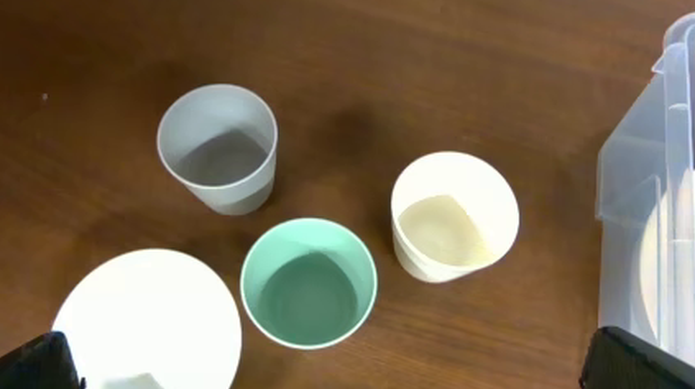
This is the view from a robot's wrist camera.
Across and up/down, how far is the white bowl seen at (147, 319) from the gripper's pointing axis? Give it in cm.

13.4 cm left / 18.7 cm down

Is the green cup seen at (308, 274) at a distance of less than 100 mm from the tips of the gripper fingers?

no

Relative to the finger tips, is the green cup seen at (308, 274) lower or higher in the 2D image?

higher

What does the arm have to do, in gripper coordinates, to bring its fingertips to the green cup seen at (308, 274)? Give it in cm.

2.1 cm left / 16.4 cm down / 24.1 cm forward

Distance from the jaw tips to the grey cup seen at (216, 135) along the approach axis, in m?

about 0.302 m

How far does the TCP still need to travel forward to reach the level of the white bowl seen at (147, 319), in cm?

about 22.0 cm

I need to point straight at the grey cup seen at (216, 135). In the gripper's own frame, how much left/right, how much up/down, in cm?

9.1 cm left / 8.1 cm down

